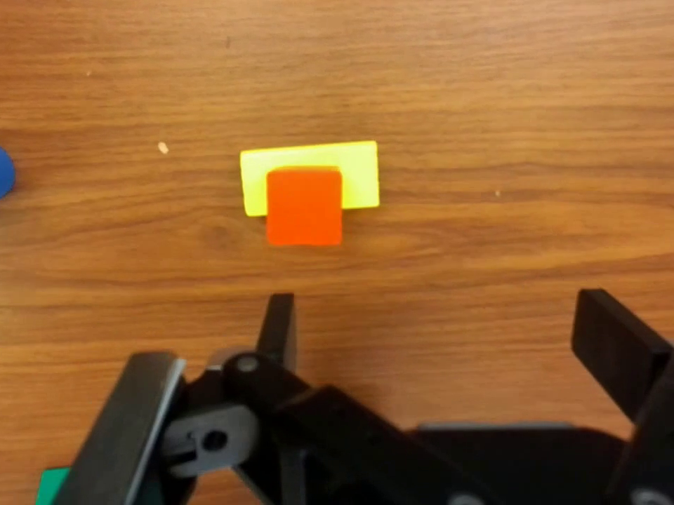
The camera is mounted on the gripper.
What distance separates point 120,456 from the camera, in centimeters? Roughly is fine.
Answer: 8
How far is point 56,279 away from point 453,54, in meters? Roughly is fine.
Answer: 0.23
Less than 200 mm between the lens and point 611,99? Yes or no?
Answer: no
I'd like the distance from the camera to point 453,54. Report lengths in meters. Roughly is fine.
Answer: 0.24
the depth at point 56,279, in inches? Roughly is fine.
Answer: 11
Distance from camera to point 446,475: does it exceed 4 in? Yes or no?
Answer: no
